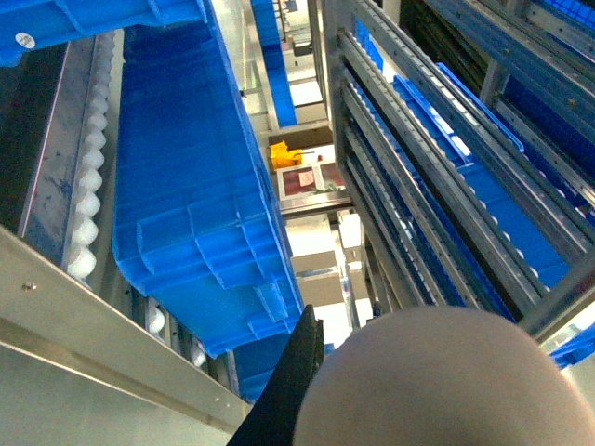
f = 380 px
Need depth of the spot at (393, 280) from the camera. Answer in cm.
About 124.5cm.
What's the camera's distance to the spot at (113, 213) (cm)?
About 39.1cm.
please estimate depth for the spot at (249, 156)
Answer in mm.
About 419mm.
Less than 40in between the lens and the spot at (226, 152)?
Yep.
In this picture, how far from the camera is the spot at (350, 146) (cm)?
About 145.3cm.
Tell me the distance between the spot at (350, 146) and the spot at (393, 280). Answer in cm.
About 54.9cm.
